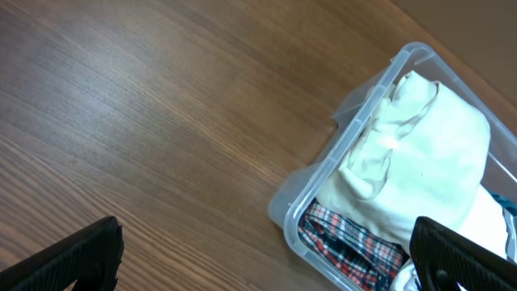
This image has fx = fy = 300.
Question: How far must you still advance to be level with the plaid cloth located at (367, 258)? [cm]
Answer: 17.7 centimetres

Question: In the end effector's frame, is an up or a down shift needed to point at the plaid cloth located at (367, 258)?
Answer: Down

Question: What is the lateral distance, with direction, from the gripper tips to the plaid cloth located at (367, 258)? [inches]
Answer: Right 4.6 inches

